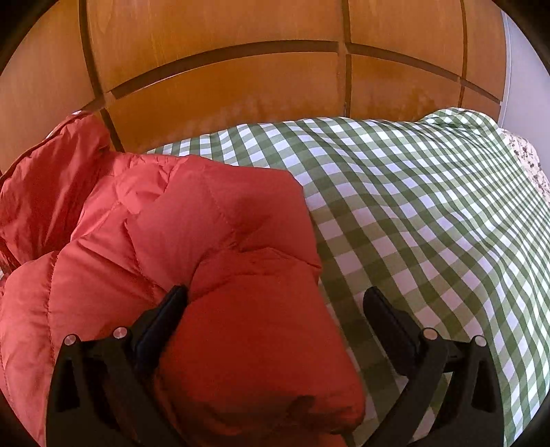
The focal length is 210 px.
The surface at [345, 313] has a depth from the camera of 110 mm.
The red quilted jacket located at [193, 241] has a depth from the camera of 120 mm.
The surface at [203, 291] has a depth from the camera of 99 mm.
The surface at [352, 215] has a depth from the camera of 153 mm.
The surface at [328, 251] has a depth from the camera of 140 mm.
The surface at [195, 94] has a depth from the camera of 246 mm.
